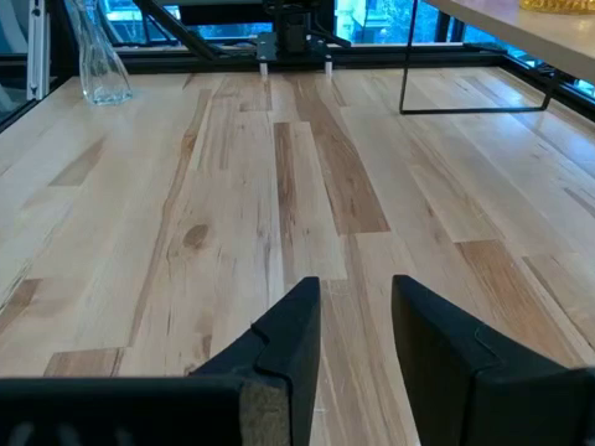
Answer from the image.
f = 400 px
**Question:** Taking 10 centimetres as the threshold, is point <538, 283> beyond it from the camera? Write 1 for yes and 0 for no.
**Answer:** 1

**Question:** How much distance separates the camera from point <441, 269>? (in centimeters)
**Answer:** 28.2

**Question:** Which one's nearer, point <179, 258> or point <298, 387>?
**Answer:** point <298, 387>

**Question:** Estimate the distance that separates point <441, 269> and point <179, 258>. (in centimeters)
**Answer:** 19.1

